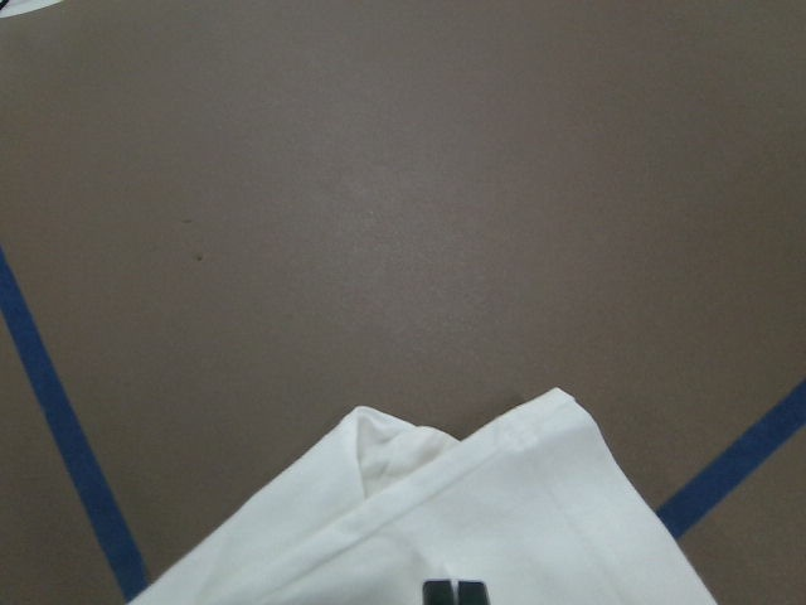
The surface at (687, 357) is 0.0 centimeters above the tabletop.
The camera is 20.2 centimeters above the tabletop.
